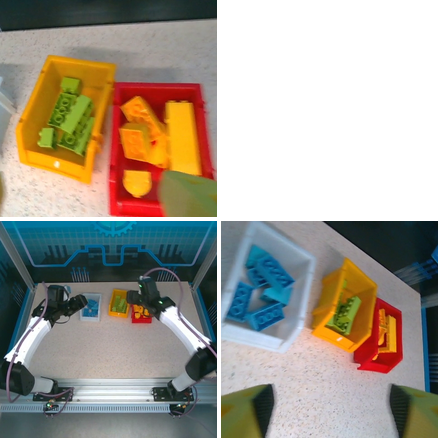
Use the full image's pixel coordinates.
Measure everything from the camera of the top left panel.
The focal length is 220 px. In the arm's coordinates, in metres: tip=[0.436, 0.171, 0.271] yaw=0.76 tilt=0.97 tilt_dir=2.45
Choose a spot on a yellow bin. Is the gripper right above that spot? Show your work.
Yellow bin: pixel (61, 167)
Going straight down, the gripper lands at: (110, 206)
Gap right in the image ≈ -0.068 m
Gap up in the image ≈ 0.055 m
Image right, in the arm's axes = (cos(yaw), sin(yaw)) = (cos(0.76), sin(0.76)) = (0.725, 0.689)
Image up, in the arm's axes = (-sin(yaw), cos(yaw)) = (-0.689, 0.725)
Move = gap right × image right + gap up × image up = -0.068 × (0.725, 0.689) + 0.055 × (-0.689, 0.725) = (-0.087, -0.007) m
Target = tip + move = (0.436, 0.171) + (-0.087, -0.007) = (0.349, 0.164) m
Distance to move = √((-0.087)² + (-0.007)²) = 0.087 m
Lined up (within 0.02 m)? 0.087 ≥ 0.02, so no
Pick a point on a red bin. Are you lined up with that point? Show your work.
Red bin: pixel (144, 210)
Going straight down, the gripper lands at: (110, 206)
Gap right in the image ≈ 0.043 m
Gap up in the image ≈ -0.005 m
Image right, in the arm's axes = (cos(yaw), sin(yaw)) = (cos(0.76), sin(0.76)) = (0.725, 0.689)
Image up, in the arm's axes = (-sin(yaw), cos(yaw)) = (-0.689, 0.725)
Move = gap right × image right + gap up × image up = 0.043 × (0.725, 0.689) + (-0.005) × (-0.689, 0.725) = (0.035, 0.026) m
Target = tip + move = (0.436, 0.171) + (0.035, 0.026) = (0.471, 0.197) m
Distance to move = √(0.035² + 0.026²) = 0.044 m
Lined up (within 0.02 m)? 0.044 ≥ 0.02, so no
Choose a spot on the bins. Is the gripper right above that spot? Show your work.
Bins: pixel (71, 85)
Going straight down, the gripper lands at: (110, 206)
Gap right in the image ≈ -0.054 m
Gap up in the image ≈ 0.195 m
Image right, in the arm's axes = (cos(yaw), sin(yaw)) = (cos(0.76), sin(0.76)) = (0.725, 0.689)
Image up, in the arm's axes = (-sin(yaw), cos(yaw)) = (-0.689, 0.725)
Move = gap right × image right + gap up × image up = -0.054 × (0.725, 0.689) + 0.195 × (-0.689, 0.725) = (-0.174, 0.104) m
Target = tip + move = (0.436, 0.171) + (-0.174, 0.104) = (0.262, 0.275) m
Distance to move = √((-0.174)² + 0.104²) = 0.203 m
Lined up (within 0.02 m)? 0.203 ≥ 0.02, so no
